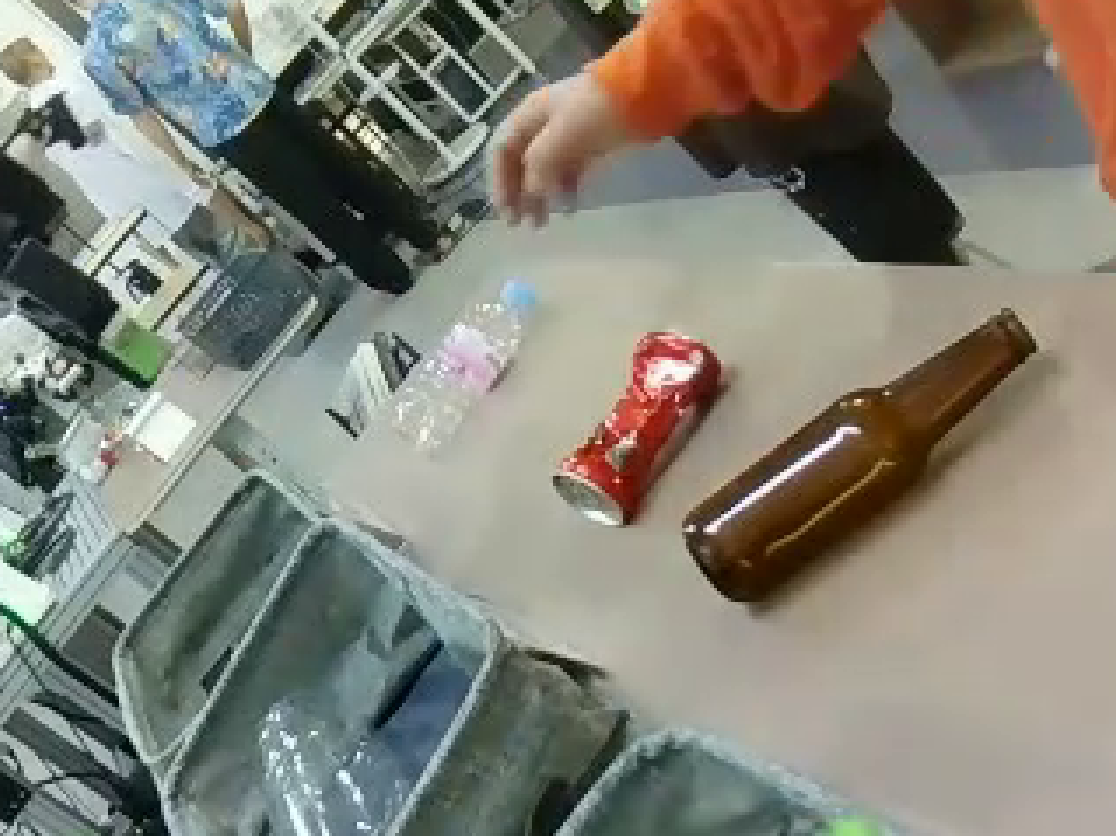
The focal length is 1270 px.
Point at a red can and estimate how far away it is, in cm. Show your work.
Pixel: (603, 480)
Edges: (584, 515), (695, 341)
Apparent span = √((695 - 584)² + (515 - 341)²) = 206 px
True span ≈ 12.7 cm
Distance = focal length · true span / apparent span = 1270 · 12.7 / 206 = 78.3 cm
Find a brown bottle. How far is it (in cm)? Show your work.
Pixel: (753, 533)
Edges: (831, 406), (898, 496)
Apparent span = √((898 - 831)² + (496 - 406)²) = 112 px
True span ≈ 5.3 cm
Distance = focal length · true span / apparent span = 1270 · 5.3 / 112 = 60.1 cm
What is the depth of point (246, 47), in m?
4.393
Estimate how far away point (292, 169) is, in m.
4.451
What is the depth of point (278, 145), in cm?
441.5
